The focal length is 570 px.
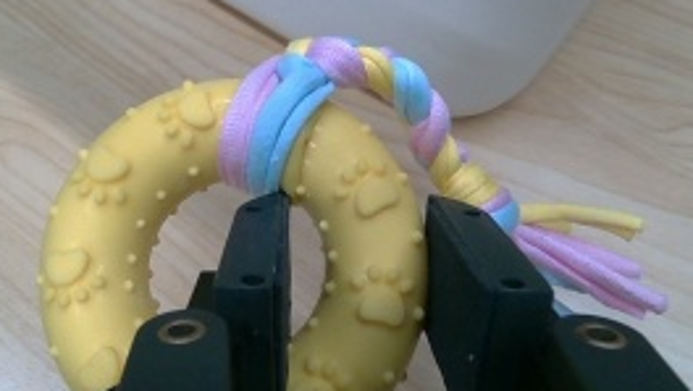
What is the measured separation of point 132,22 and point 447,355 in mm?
202

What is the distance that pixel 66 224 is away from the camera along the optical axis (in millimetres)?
95

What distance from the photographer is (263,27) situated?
0.759 feet

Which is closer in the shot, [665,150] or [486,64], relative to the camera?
[486,64]

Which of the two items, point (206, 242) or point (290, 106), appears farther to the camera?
point (206, 242)

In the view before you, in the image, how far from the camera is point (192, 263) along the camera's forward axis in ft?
0.62

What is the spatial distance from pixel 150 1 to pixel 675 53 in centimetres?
21.2

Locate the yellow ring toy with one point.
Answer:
[371,240]

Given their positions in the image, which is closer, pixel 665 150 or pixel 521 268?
pixel 521 268

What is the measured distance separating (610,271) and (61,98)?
0.20 m

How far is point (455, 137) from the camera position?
212 millimetres

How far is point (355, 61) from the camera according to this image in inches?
4.32

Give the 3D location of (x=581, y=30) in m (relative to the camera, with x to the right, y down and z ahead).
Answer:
(0.093, -0.066, 0.236)

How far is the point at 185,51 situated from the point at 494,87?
12.0 cm

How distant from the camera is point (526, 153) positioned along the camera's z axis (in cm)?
21.0

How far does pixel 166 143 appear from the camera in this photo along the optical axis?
0.10m

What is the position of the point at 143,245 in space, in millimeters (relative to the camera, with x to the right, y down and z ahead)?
(-37, 9, 100)

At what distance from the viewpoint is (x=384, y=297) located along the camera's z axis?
0.09 meters
